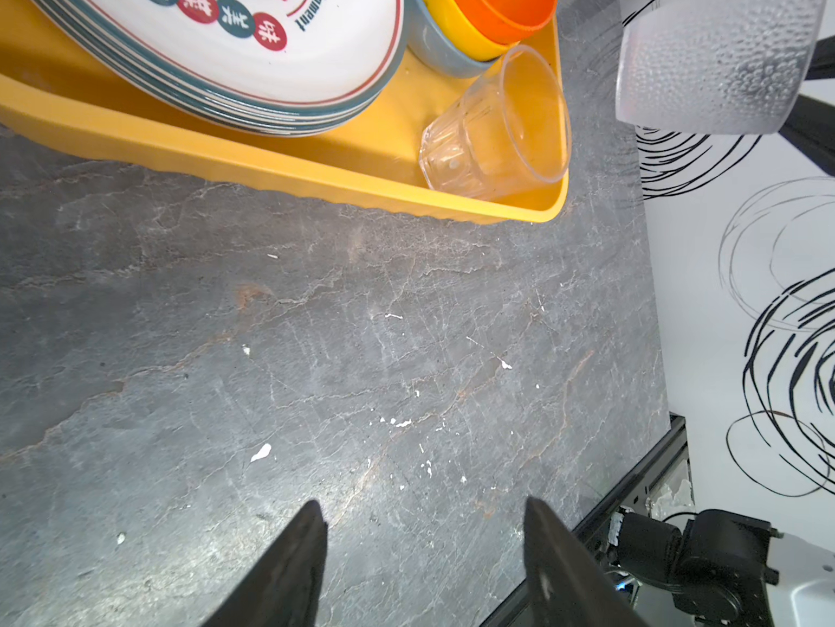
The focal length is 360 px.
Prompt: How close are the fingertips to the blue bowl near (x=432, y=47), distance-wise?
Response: About 28.1 centimetres.

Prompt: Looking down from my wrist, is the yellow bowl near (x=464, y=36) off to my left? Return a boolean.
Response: False

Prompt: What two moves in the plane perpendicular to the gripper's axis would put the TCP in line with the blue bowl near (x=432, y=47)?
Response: Move the gripper 0.8 centimetres right and 12.7 centimetres up.

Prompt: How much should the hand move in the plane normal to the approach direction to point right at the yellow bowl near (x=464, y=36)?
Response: You'd move 3.0 centimetres right and 13.2 centimetres up.

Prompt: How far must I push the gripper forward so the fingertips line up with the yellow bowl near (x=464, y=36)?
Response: 24.0 centimetres ahead.

